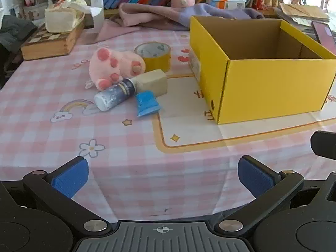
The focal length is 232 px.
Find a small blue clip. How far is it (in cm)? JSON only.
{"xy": [147, 103], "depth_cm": 38.2}
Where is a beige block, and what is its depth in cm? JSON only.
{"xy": [155, 81], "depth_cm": 40.9}
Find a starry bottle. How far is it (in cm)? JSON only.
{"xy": [117, 94], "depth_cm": 39.5}
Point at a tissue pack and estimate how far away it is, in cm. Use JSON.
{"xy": [60, 21], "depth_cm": 57.0}
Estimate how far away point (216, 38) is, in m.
0.499
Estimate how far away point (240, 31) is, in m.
0.494
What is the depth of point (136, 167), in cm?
30.8
